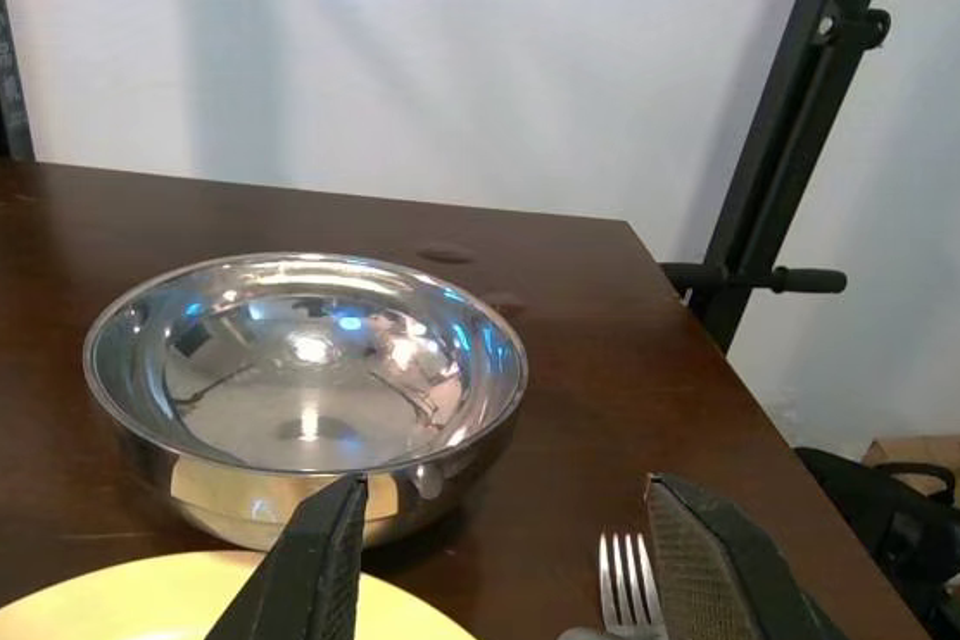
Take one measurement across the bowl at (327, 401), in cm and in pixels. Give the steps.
True span ≈ 13.9 cm
Endpoints: (97, 401), (518, 401)
Span in pixels = 518 − 97 = 421 px
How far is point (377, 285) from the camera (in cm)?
31.5
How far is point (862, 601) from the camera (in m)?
0.276
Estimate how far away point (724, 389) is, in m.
0.405
